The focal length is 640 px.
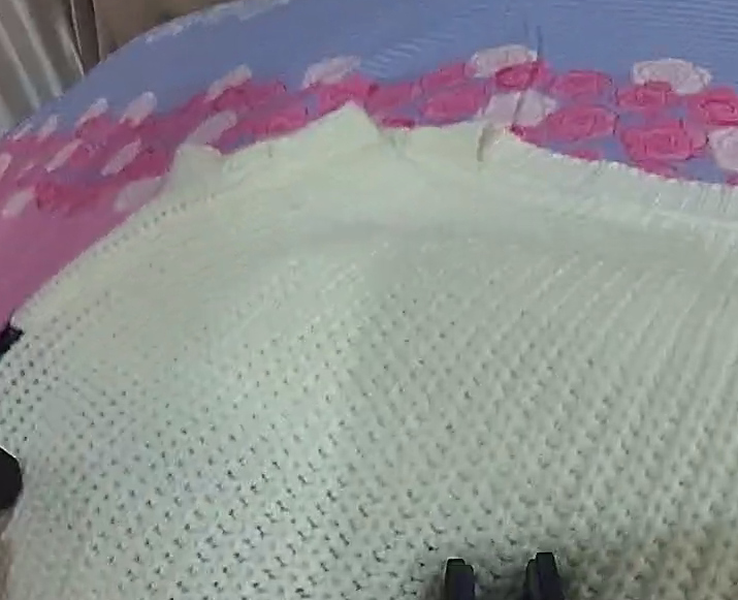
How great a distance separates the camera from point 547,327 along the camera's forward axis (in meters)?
0.16

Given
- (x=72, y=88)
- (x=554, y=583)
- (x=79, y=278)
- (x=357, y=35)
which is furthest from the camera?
(x=72, y=88)

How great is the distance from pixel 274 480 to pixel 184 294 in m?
0.08

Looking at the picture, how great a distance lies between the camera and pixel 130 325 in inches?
8.03

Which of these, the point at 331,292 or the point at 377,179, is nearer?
the point at 331,292

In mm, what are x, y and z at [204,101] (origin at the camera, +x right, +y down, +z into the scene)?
(-116, -138, 421)

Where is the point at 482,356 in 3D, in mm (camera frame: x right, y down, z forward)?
(28, 14, 157)

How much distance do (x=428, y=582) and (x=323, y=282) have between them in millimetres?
97

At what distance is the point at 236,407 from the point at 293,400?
0.055 feet

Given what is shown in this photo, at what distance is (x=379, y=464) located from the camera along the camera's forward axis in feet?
0.48

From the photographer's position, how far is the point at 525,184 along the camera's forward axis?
0.741 ft

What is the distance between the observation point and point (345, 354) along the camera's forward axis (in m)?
0.17

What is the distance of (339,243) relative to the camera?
0.681ft

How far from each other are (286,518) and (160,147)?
320 mm

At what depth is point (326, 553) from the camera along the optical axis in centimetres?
13.6

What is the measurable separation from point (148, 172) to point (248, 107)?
0.07 metres

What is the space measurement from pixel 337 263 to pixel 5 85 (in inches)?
28.46

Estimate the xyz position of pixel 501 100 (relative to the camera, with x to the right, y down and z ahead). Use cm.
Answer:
(5.9, -9.7, 29.3)

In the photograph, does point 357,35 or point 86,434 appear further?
point 357,35

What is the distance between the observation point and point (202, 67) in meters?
0.47

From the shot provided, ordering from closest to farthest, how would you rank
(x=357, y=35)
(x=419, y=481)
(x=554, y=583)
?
(x=554, y=583) < (x=419, y=481) < (x=357, y=35)

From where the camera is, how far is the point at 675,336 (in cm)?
14.7
